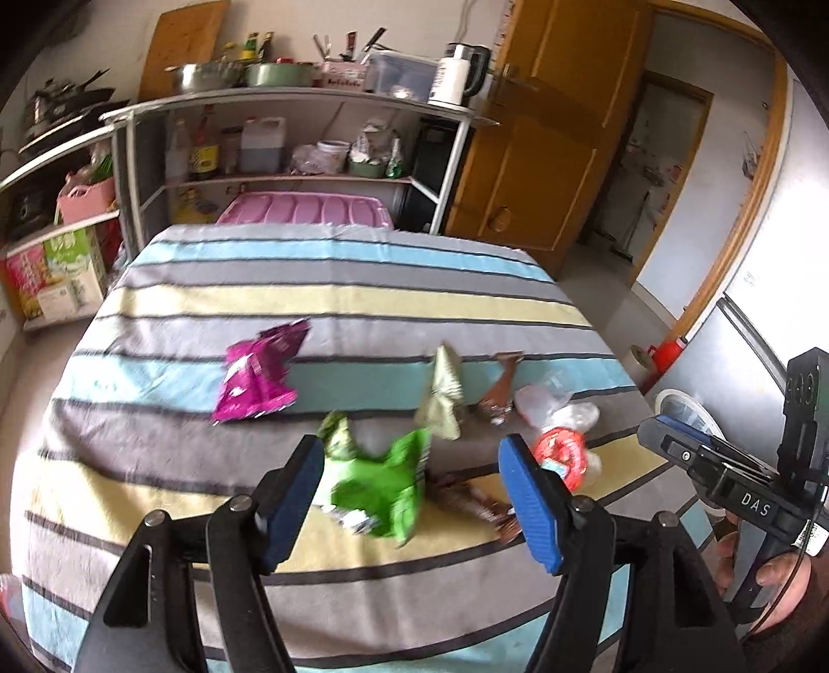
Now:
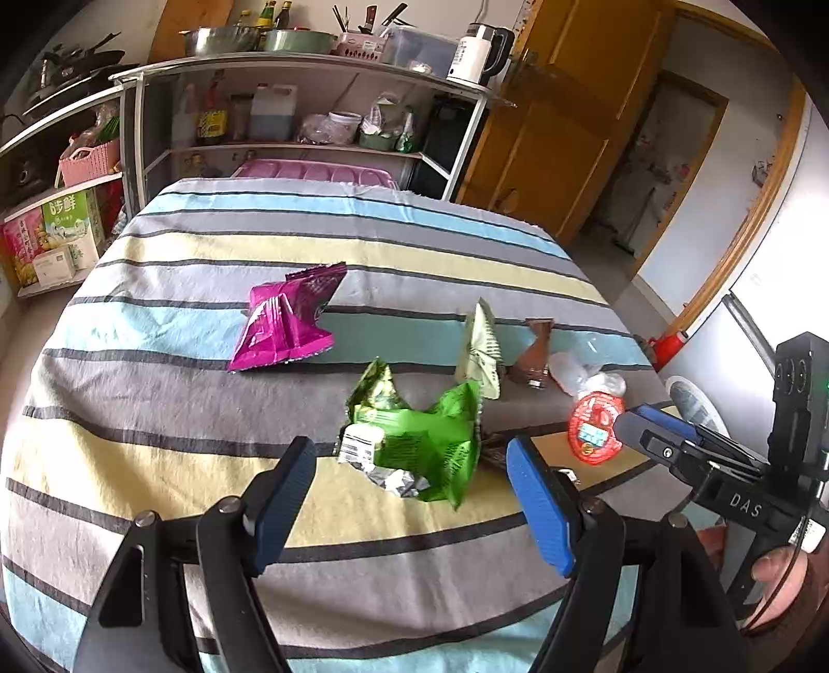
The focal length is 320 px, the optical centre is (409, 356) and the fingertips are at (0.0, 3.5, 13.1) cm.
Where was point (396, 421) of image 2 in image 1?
[346, 469]
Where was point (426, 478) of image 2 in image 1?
[379, 517]
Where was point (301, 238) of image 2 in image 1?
[279, 288]
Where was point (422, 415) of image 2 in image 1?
[369, 464]
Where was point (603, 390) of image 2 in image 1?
[567, 424]
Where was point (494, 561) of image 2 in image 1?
[446, 590]
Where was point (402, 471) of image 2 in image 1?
[358, 510]
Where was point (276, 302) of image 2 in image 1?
[248, 360]
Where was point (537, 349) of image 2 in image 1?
[502, 386]
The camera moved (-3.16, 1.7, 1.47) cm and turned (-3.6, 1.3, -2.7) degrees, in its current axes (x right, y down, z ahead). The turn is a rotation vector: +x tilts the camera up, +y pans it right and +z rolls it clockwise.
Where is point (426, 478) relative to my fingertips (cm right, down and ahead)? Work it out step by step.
Same point in image 1: (379, 517)
Lens distortion: too large to triangulate
Estimated depth: about 13.6 cm
Right of the camera: about 0.8 cm
Down from the camera: about 5.5 cm
From the fingertips = (right, down, depth) - fingertips = (0.8, 5.5, 13.6) - (0.0, 3.5, 13.1) = (0.8, 2.0, 0.5) cm
Is that point where the fingertips would close? no
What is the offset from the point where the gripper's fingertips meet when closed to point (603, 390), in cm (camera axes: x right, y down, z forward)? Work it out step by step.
Same point in image 1: (567, 424)
Lens distortion: too large to triangulate
Estimated depth: about 20.3 cm
Right of the camera: about 14.3 cm
Down from the camera: about 2.5 cm
From the fingertips = (right, down, depth) - fingertips = (14.3, 2.5, 20.3) - (0.0, 3.5, 13.1) = (14.3, -1.0, 7.2) cm
Is that point where the fingertips would close? no
